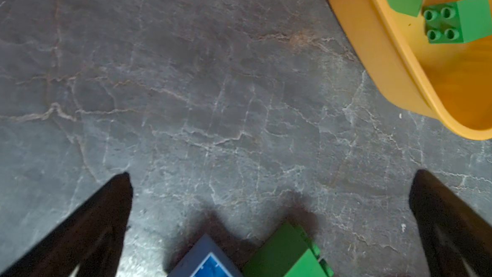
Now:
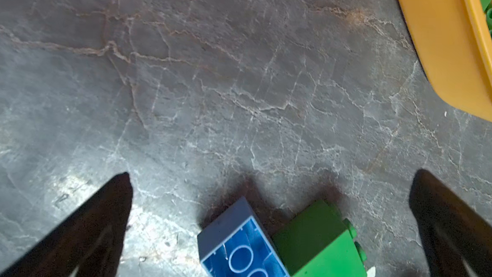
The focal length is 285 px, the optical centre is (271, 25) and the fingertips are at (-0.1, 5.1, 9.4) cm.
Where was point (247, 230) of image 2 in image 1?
[211, 267]
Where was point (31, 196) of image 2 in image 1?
out of view
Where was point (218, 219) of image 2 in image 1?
[182, 261]
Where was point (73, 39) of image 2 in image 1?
[15, 108]
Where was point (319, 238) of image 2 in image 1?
[283, 261]
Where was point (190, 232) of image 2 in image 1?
out of view
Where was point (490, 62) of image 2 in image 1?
[413, 68]
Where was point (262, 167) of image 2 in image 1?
[223, 201]
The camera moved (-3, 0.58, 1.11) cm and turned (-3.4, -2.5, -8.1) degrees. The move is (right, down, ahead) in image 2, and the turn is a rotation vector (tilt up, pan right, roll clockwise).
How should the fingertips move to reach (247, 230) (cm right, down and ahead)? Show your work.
In image 1: (211, 267)
Lens distortion: small
With the camera's turn undone = (211, 267) rotated by (3.4, 2.5, 8.1) degrees = (196, 228)
Parallax in x = 196 − 247 = -51 px
Pixels from centre = 196 − 271 = -75 px
Depth = (focal length × move right − pixels from centre × move ahead) ÷ parallax = (285 × (-3) − (-75) × 1.11) ÷ (-51) = (-855 − (-83.25)) ÷ (-51) = -771.75 ÷ (-51) = 15.1 cm
Right of the camera ≈ -1.2 cm
Down from the camera ≈ 10.2 cm
Offset = (right, down, depth) − fingertips = (-1.2, 10.2, 15.1) − (-0.1, 5.1, 9.4) = (-1.1, 5.1, 5.7) cm
Is that point where the fingertips would close? no
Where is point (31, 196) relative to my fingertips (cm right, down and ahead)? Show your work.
In image 1: out of view, so can't triangulate
Estimated depth ≈ 13.7 cm
Right of the camera ≈ -11.6 cm
Down from the camera ≈ 7.7 cm
Offset = (right, down, depth) − fingertips = (-11.6, 7.7, 13.7) − (-0.1, 5.1, 9.4) = (-11.5, 2.6, 4.3) cm
Is that point where the fingertips would close? no
